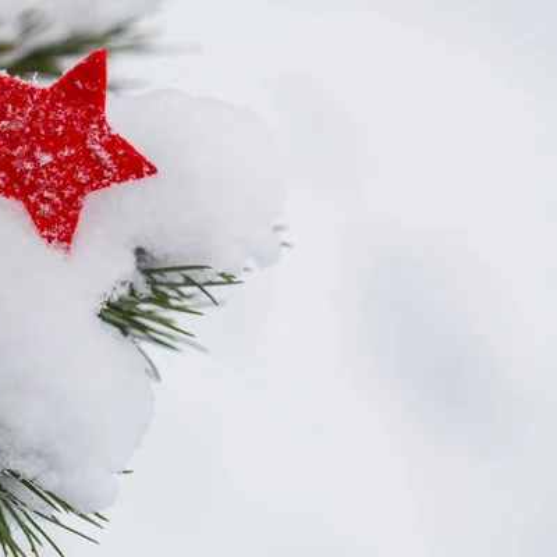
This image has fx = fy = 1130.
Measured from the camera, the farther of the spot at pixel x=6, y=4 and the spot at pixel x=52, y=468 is the spot at pixel x=6, y=4.
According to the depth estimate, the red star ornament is 10.7 inches from the camera.
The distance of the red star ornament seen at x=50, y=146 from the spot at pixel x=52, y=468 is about 3.0 inches.
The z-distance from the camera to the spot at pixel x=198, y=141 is 11.0 inches.
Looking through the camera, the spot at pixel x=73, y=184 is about 10.7 inches away.
